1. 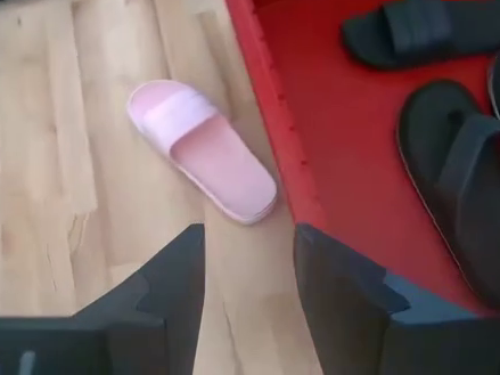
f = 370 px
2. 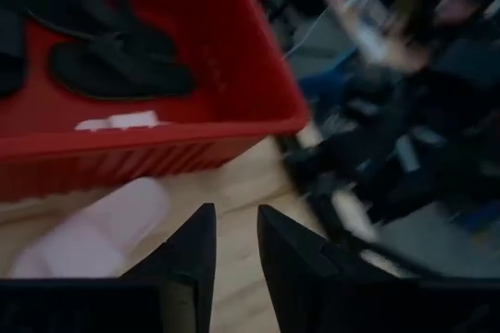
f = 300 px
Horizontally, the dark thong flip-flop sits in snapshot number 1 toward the right.
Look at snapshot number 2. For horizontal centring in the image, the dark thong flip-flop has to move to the right.
